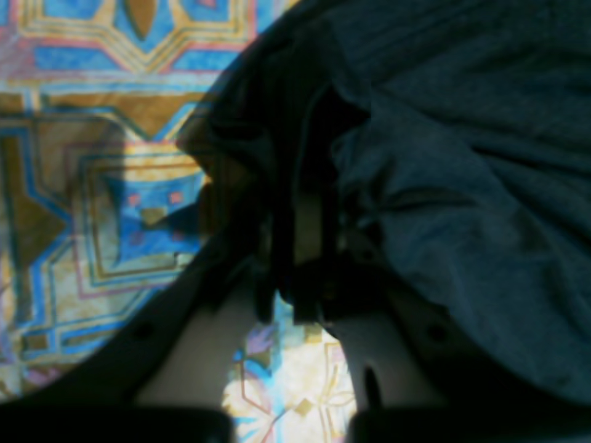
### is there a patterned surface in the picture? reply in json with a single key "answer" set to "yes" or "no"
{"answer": "yes"}

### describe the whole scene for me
dark cloth with folds and wrinkles covers much of the right side of the view. under it is a surface with a geometric and floral pattern in blue, yellow, brown and white. the blurry dark shapes at the bottom look like parts of the gripper, and the lighting is fairly dim.

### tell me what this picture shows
a dark, crumpled piece of cloth lies on a colorful patterned surface, with dark blurry gripper parts in front of it.

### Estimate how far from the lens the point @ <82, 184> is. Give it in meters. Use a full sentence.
The point @ <82, 184> appears at a camera distance of 0.107 metres.

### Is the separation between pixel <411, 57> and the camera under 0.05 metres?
no

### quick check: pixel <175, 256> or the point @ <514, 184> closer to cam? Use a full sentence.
Of pixel <175, 256> and the point @ <514, 184>, the camera is closer to pixel <175, 256>.

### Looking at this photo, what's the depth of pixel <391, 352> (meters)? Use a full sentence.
The estimated depth of pixel <391, 352> from the camera is 0.068 metres.

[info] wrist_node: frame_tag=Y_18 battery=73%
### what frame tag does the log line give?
the frame tag is Y_18.

